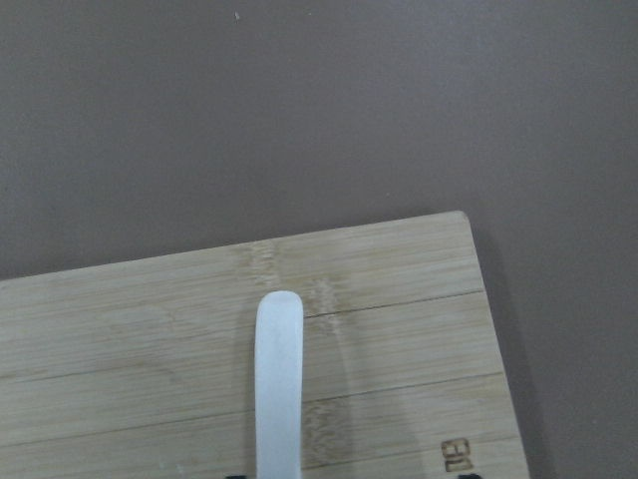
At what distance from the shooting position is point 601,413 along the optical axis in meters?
0.181

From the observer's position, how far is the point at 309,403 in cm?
17.0

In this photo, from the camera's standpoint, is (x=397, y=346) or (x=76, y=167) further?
(x=76, y=167)

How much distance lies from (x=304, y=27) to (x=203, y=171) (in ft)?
0.284

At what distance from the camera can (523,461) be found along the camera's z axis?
164 millimetres

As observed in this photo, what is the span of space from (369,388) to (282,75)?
5.77 inches

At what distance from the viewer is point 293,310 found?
0.545 ft

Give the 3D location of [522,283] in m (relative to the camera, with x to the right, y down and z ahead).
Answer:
(0.085, 0.017, 0.194)

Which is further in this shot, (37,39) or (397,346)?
(37,39)

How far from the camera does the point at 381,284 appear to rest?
0.179m

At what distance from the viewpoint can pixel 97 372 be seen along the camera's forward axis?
175 millimetres

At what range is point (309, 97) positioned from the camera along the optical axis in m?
0.217

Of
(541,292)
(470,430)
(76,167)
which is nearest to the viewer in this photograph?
(470,430)

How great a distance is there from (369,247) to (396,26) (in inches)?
4.56

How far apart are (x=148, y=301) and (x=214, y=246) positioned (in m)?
0.037

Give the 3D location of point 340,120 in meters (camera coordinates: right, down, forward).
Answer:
(0.010, -0.056, 0.214)

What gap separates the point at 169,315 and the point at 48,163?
0.100m

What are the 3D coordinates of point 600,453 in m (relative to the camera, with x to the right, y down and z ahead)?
(0.109, 0.082, 0.178)

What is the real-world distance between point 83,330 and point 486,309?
15.5cm

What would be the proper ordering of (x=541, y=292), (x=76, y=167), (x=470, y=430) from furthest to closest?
(x=76, y=167) → (x=541, y=292) → (x=470, y=430)

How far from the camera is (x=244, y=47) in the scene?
225mm

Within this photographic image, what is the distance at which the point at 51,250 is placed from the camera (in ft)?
0.670

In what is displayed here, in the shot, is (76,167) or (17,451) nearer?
(17,451)
